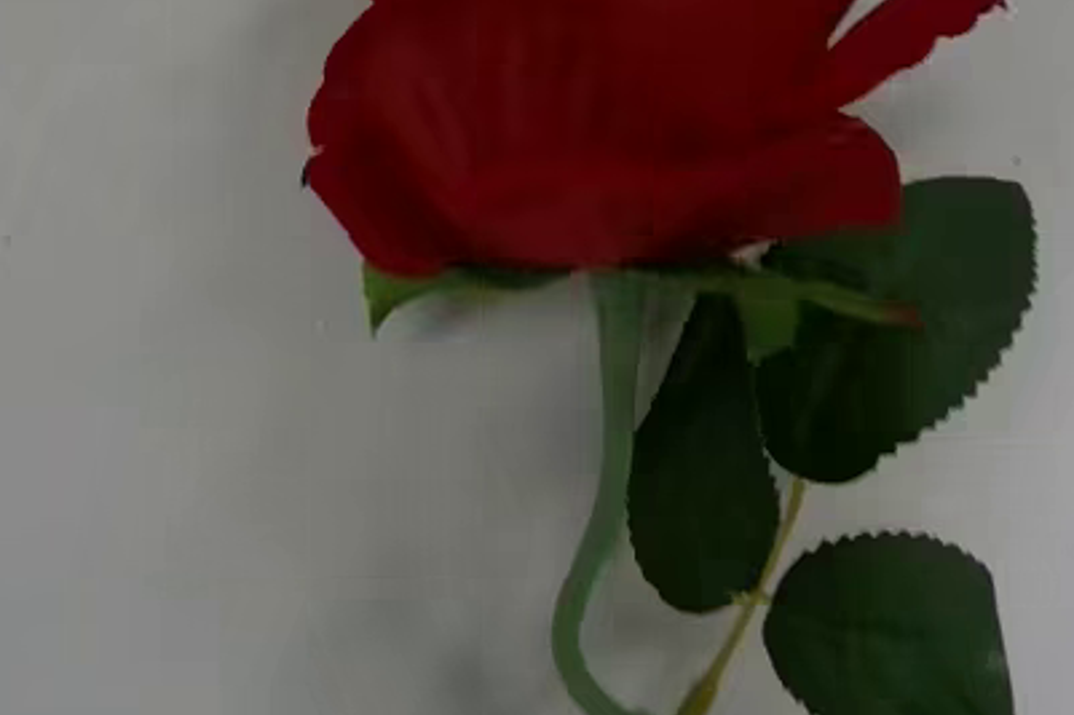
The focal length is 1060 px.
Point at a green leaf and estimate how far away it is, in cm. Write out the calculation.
Location: (898, 644)
Edge pixels: (778, 672), (999, 635)
Size in pixels = √((999 − 778)² + (672 − 635)²) = 224 px
Actual size ≈ 3.5 cm
Distance from the camera = focal length × actual size ÷ size in pixels = 1060 × 3.5 ÷ 224 = 16.6 cm
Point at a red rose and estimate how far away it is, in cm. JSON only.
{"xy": [555, 17], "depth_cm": 11.5}
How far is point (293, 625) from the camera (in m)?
0.166
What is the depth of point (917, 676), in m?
0.158
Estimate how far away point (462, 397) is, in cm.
17.4
